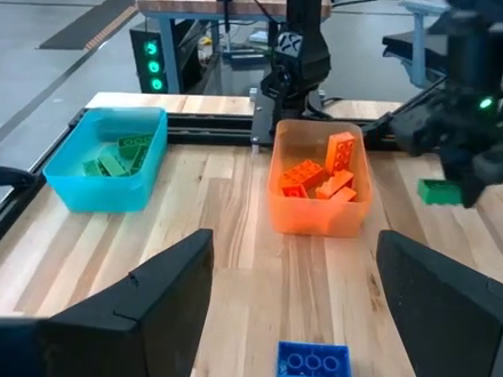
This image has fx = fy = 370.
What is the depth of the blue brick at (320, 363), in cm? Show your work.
Physical size ≈ 6.6 cm
Edge pixels: (276, 363), (350, 363)
Size in pixels = 350 - 276 = 74 px
Distance = focal length · physical size / size in pixels = 370 · 6.6 / 74 = 33.0 cm
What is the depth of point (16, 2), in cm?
460.0
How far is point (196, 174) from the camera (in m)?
0.58
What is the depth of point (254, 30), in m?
3.08
